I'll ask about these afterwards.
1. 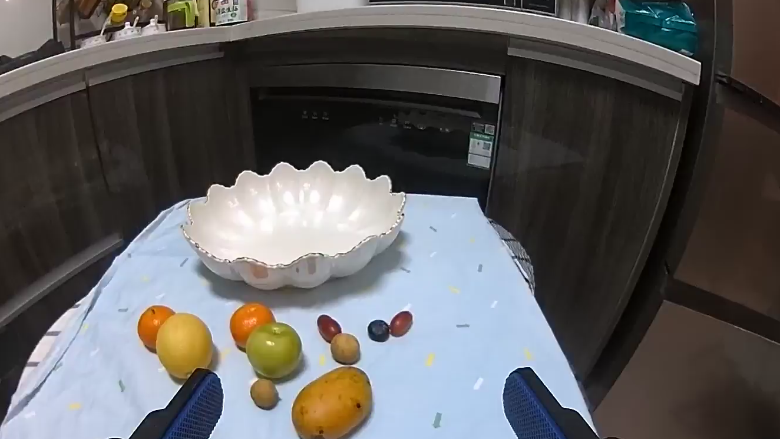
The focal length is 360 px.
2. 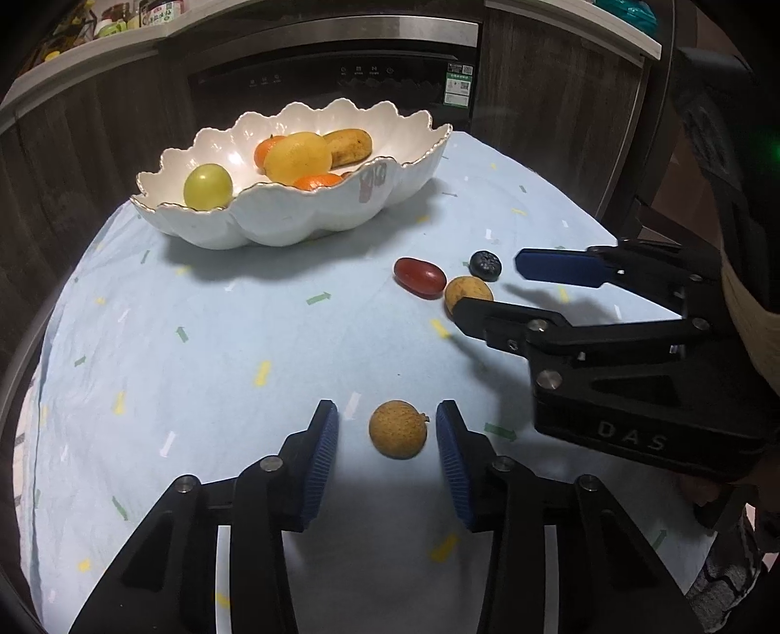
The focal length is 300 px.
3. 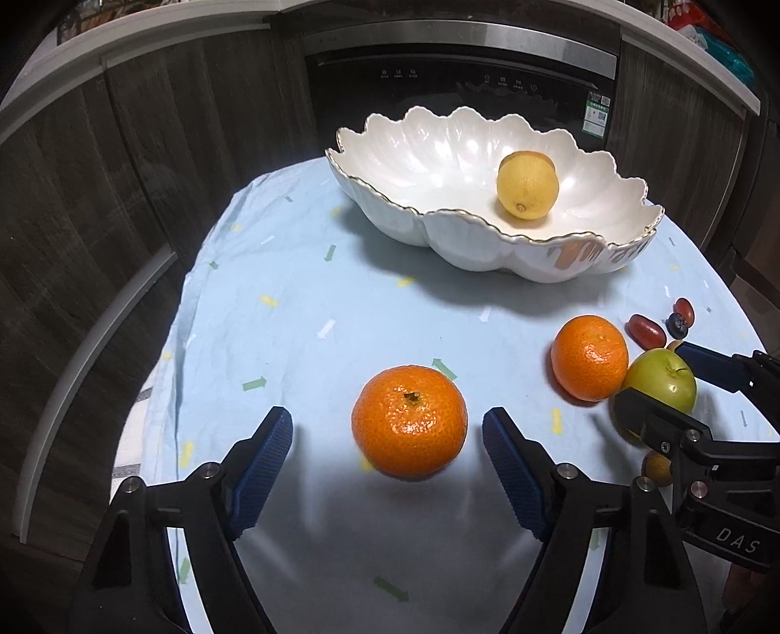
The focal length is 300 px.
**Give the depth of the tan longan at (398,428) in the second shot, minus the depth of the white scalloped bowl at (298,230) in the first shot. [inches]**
-16.2 in

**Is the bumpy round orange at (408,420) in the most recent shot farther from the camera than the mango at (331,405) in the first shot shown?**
nope

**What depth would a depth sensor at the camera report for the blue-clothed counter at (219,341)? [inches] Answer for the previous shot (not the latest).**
about 5.9 in

